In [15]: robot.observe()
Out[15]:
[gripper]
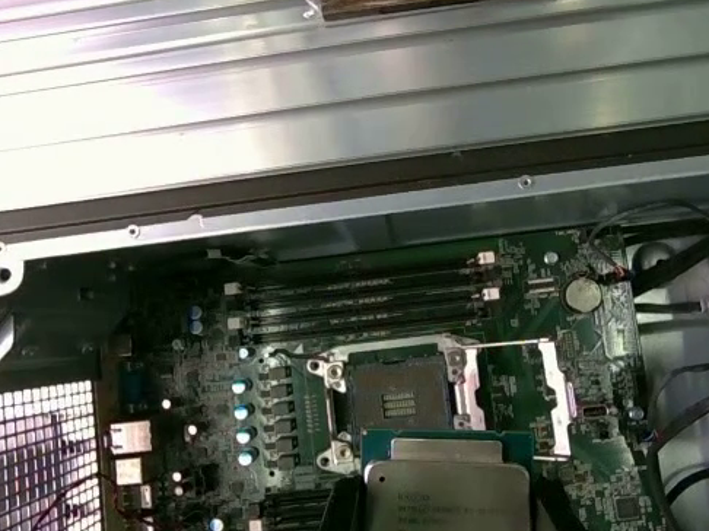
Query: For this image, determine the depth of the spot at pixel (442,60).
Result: 0.377 m
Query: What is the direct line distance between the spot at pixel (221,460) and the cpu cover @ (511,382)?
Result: 0.177 m
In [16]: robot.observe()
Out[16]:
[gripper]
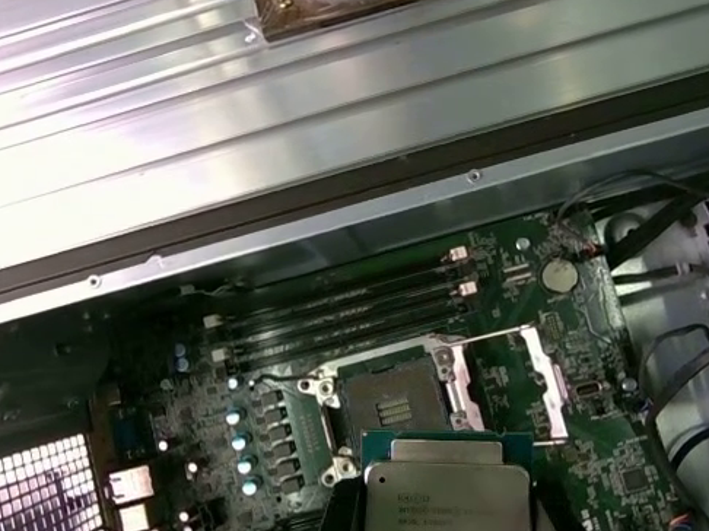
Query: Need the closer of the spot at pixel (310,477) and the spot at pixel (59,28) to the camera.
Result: the spot at pixel (310,477)
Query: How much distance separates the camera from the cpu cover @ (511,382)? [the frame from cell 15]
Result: 0.331 m
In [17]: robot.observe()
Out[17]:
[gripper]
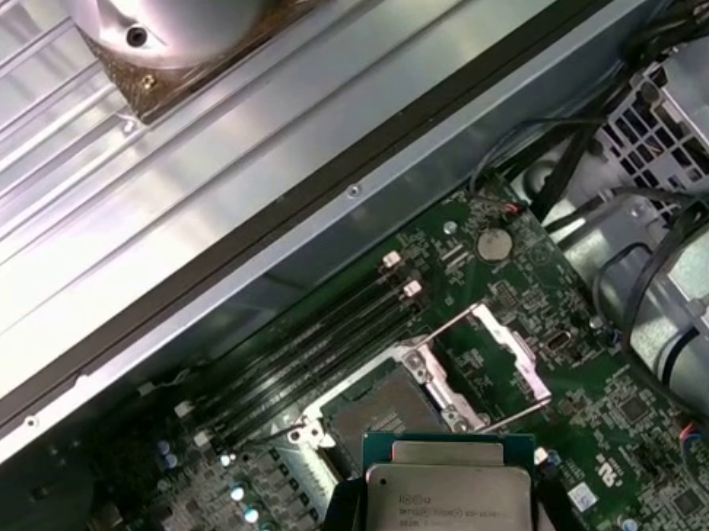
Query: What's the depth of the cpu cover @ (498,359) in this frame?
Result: 0.333 m
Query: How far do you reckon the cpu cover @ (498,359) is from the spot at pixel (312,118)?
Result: 0.193 m
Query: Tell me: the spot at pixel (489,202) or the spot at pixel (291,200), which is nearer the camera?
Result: the spot at pixel (291,200)
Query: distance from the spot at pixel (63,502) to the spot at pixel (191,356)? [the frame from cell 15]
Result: 0.102 m
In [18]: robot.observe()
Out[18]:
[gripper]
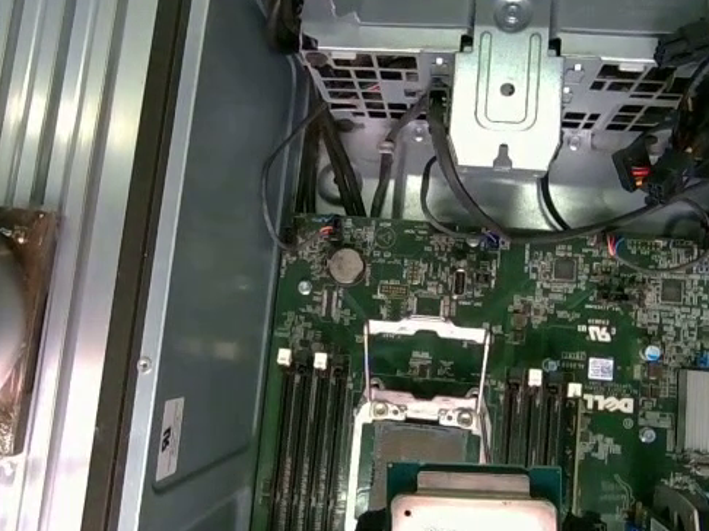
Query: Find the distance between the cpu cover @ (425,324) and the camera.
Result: 0.287 m
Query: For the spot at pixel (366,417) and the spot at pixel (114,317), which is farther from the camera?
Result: the spot at pixel (366,417)
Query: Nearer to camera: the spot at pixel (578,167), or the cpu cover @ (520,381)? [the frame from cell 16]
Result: the spot at pixel (578,167)
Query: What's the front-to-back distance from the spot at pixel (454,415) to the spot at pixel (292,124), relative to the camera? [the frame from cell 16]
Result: 0.054 m
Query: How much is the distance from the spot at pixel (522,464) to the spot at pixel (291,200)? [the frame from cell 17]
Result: 0.113 m
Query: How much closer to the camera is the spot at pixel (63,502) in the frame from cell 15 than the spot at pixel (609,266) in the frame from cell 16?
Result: 0.062 m
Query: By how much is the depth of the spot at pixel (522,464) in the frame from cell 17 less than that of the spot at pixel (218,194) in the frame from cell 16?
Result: 0.222 m
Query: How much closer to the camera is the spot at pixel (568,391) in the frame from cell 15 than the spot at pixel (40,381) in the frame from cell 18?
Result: 0.103 m
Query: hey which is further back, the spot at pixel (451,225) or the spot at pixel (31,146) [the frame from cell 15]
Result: the spot at pixel (31,146)
